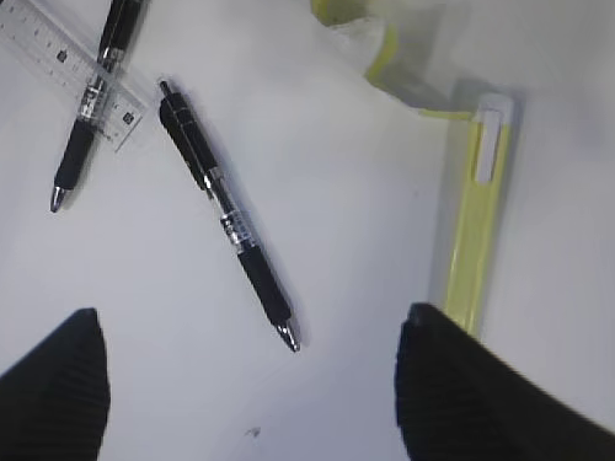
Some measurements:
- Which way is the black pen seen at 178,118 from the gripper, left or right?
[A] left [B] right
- A
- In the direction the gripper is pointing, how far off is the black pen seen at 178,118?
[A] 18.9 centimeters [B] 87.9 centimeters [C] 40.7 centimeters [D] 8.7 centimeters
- A
